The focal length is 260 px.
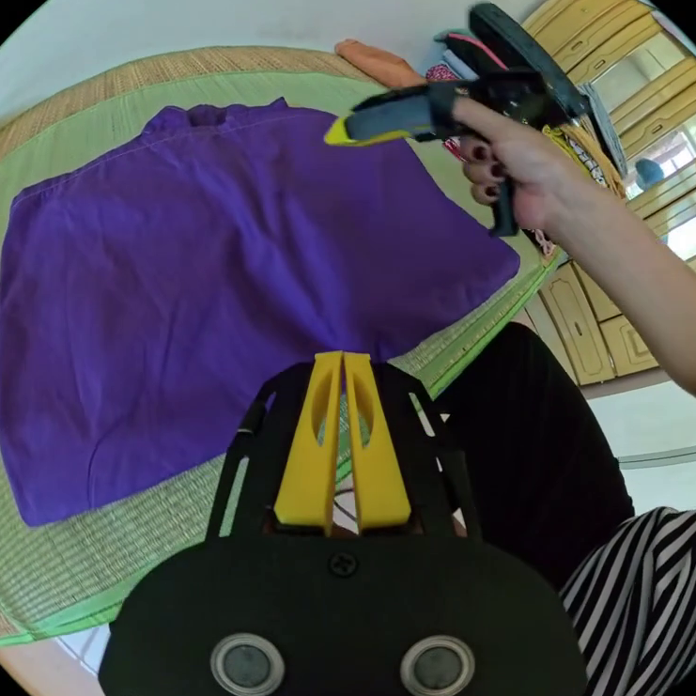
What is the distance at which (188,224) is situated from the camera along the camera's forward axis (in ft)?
0.713

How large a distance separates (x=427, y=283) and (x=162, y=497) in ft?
1.161

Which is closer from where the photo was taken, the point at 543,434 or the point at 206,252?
the point at 206,252

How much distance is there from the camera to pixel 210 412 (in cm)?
18.1

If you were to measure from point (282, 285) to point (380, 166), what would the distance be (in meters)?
0.304

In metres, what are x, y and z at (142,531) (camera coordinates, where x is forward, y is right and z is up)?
(0.141, -0.172, -0.149)

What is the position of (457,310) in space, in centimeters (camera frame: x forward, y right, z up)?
(32.0, 14.1, 5.0)

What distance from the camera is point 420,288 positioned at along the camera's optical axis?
0.991 feet

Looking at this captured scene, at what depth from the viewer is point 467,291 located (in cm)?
33.8

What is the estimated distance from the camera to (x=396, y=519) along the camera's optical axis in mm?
59

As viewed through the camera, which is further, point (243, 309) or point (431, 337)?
point (431, 337)

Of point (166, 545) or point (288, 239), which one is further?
point (288, 239)

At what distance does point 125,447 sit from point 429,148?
2.612 feet

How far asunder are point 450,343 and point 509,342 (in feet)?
0.488

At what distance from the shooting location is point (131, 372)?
16.3 cm

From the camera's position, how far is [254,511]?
0.191 feet

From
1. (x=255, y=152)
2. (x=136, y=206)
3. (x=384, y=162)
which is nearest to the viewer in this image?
(x=136, y=206)

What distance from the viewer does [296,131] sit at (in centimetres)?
32.7

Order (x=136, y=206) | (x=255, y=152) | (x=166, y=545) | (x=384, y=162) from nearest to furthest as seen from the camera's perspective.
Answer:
(x=166, y=545) < (x=136, y=206) < (x=255, y=152) < (x=384, y=162)

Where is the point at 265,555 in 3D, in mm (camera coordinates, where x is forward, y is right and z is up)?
(44, -18, -45)

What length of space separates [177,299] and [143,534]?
206mm

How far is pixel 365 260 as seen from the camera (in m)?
0.282

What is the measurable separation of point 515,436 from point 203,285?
16.07 inches
